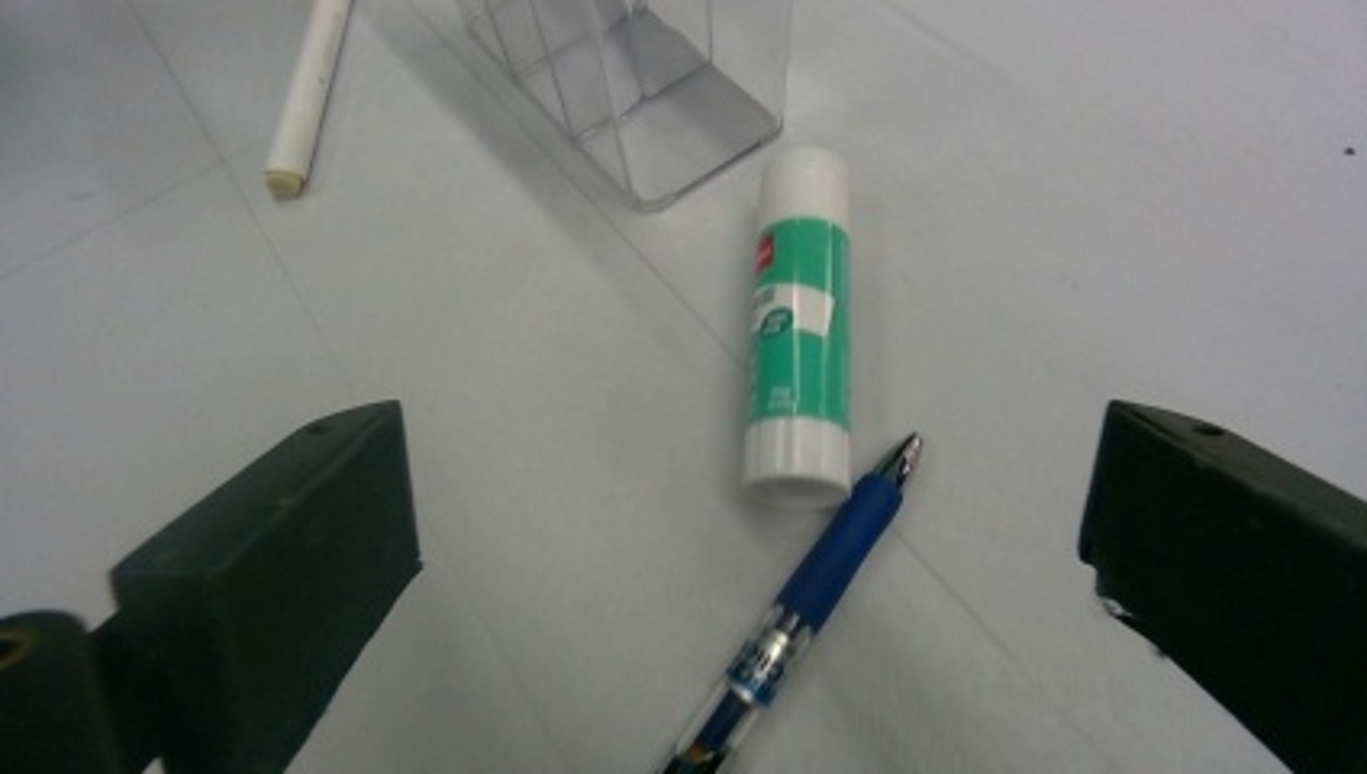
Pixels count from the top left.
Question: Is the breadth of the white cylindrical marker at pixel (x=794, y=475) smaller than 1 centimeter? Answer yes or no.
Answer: no

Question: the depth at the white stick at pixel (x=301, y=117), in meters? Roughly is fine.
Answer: 0.24 meters

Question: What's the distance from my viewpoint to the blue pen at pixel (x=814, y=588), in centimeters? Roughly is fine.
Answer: 16 centimeters

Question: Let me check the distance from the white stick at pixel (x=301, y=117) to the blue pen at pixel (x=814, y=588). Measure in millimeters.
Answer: 229 millimeters

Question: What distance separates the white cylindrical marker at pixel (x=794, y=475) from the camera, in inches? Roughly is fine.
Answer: 6 inches

